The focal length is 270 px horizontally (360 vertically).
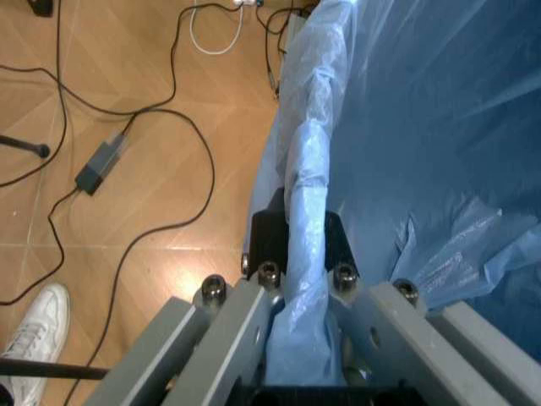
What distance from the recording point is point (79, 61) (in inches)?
37.46

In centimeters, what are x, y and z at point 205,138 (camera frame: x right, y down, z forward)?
(-22.5, -16.9, 96.0)

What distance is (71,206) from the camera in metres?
0.833

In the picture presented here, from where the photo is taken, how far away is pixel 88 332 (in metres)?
0.762

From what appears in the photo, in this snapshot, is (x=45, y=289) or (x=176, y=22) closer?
(x=45, y=289)

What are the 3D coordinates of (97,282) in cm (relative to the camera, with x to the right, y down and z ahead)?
(-50.5, 17.5, 79.6)

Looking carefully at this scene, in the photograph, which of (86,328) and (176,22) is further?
(176,22)

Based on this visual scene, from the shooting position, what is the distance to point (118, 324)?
0.780 m

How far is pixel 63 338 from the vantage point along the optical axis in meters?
0.739

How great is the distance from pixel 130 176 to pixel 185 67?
363 millimetres

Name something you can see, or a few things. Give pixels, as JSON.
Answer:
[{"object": "blue-grey bag", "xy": [308, 245]}]

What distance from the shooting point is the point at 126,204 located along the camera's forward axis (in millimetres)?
862

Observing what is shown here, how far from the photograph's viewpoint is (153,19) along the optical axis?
1.040m

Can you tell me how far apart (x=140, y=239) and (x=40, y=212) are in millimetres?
299

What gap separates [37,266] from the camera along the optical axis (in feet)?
2.562

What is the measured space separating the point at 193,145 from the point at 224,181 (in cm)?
14.2

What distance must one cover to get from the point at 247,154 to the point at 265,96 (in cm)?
19.7
